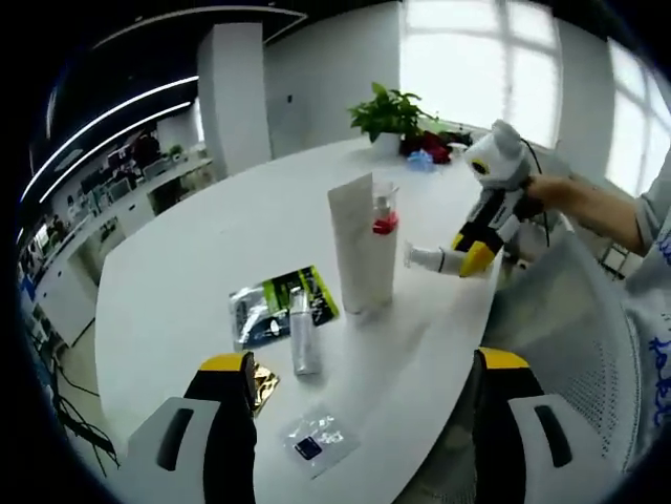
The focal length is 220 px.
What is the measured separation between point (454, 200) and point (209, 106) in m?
2.740

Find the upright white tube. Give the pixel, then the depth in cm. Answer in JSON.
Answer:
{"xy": [354, 247], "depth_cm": 20.5}

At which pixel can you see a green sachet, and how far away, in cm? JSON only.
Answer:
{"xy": [275, 303], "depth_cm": 31.6}

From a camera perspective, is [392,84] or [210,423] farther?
[392,84]

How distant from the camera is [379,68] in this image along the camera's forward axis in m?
1.732

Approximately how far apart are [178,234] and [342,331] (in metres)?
0.600

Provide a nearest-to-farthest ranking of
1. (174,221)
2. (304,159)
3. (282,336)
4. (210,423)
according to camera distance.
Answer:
(210,423) → (282,336) → (174,221) → (304,159)

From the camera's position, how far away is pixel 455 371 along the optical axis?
0.735ft

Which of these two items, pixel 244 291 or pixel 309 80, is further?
pixel 309 80

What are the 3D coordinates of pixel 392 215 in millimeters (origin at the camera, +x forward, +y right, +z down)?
(246, 40, -48)

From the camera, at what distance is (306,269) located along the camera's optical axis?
37.6cm

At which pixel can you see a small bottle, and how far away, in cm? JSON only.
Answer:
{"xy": [302, 334], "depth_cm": 24.5}

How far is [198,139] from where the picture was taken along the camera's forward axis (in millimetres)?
3367

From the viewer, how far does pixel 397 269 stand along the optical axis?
1.218 ft

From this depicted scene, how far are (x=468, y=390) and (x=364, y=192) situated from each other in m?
0.251

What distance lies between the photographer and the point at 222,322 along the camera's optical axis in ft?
0.942

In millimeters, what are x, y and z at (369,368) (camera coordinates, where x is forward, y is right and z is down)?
(239, 15, 128)

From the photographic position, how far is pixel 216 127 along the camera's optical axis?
1.803 metres

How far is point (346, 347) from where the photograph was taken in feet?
0.862

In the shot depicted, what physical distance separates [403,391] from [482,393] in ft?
0.550
